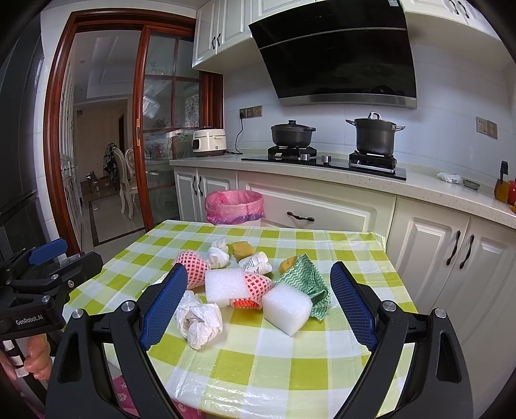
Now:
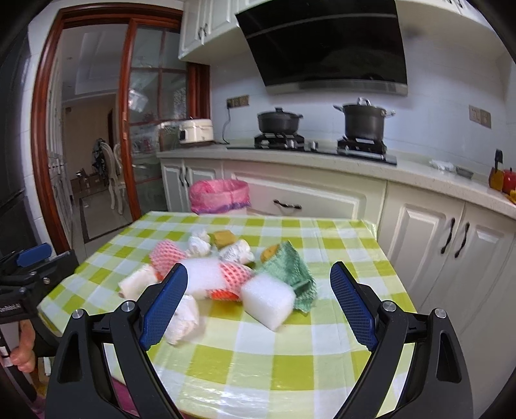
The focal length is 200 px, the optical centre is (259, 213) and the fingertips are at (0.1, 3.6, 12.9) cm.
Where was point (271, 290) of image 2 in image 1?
[290, 299]
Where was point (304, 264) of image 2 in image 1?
[319, 275]
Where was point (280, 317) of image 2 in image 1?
[298, 324]
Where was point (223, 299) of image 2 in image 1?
[244, 307]
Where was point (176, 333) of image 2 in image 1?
[201, 338]
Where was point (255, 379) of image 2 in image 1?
[275, 380]
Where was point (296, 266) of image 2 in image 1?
[312, 277]
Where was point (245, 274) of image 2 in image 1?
[266, 284]
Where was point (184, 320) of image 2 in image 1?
[209, 327]
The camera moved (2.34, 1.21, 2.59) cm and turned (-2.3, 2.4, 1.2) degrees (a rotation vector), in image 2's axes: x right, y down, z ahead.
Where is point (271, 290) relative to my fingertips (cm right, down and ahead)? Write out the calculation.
In image 1: (290, 299)
Lens distortion: too large to triangulate
Depth by eye ≈ 27.2 cm
Right of the camera ≈ 1.7 cm
Down from the camera ≈ 11.2 cm
Offset = (right, down, depth) − fingertips = (1.7, 11.2, 27.2) − (0.1, 3.6, 12.9) = (1.6, 7.6, 14.3) cm
Between the fingers? no
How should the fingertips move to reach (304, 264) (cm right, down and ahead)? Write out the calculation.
In image 1: (319, 275)
Lens distortion: small
Without the rotation = (319, 275) rotated by (2.3, -2.4, -1.2) degrees = (311, 264)
Disparity in x = 311 − 304 = 7 px, too small to triangulate
Depth by eye ≈ 33.9 cm
Right of the camera ≈ 7.9 cm
Down from the camera ≈ 9.0 cm
Offset = (right, down, depth) − fingertips = (7.9, 9.0, 33.9) − (0.1, 3.6, 12.9) = (7.8, 5.4, 21.0) cm
Between the fingers? no
